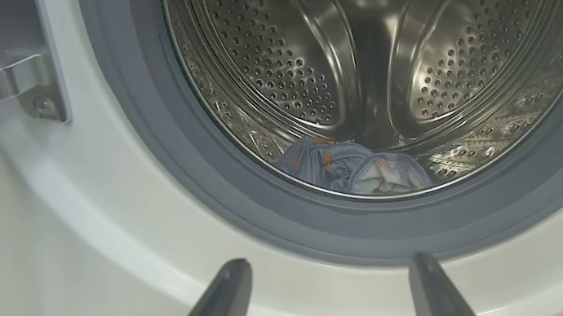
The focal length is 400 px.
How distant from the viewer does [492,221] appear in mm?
249

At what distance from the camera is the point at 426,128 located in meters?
0.518

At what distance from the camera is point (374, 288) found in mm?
295

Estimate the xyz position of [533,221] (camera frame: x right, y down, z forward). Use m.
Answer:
(0.166, 0.042, 0.245)

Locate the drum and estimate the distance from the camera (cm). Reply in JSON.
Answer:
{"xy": [374, 74], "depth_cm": 50.3}

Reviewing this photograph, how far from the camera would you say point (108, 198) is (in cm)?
27.9

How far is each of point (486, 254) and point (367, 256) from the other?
0.279ft

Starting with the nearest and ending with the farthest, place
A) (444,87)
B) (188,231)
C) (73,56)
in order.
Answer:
(73,56)
(188,231)
(444,87)

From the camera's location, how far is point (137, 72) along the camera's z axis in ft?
0.766

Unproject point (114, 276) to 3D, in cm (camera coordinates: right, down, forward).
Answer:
(-11.6, 8.5, 29.5)

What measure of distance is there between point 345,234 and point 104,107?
16.9 cm

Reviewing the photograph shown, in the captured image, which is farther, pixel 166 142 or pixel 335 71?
pixel 335 71

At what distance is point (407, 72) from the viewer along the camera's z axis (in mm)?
496

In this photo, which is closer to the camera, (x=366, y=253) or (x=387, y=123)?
(x=366, y=253)

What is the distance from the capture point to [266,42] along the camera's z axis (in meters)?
0.493

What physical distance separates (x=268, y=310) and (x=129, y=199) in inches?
5.26

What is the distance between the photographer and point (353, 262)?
0.287m

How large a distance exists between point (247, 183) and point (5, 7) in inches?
6.12
